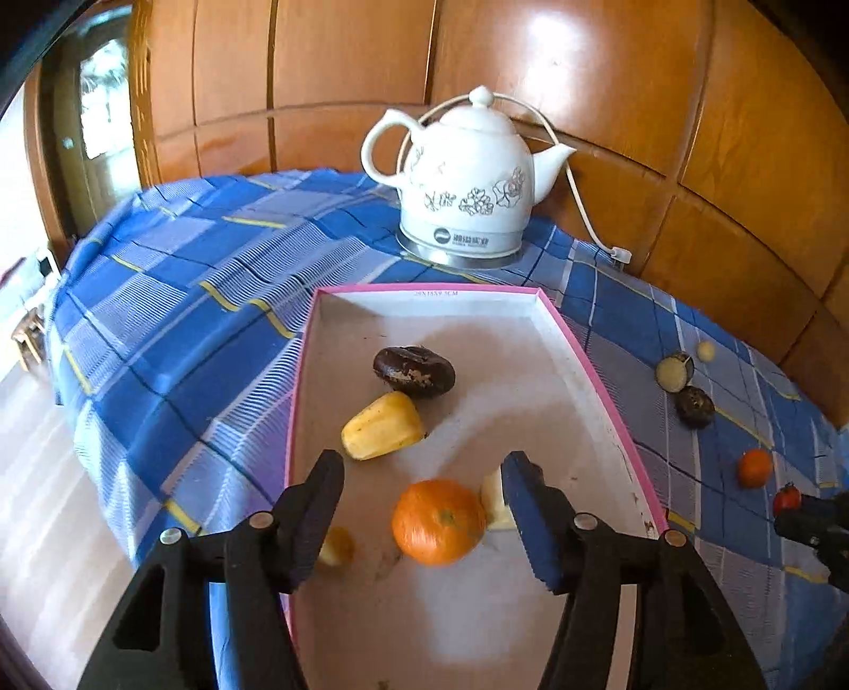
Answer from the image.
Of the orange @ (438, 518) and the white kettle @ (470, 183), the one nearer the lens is the orange.
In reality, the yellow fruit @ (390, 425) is 1 inch wide.
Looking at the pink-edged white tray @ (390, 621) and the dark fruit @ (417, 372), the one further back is the dark fruit.
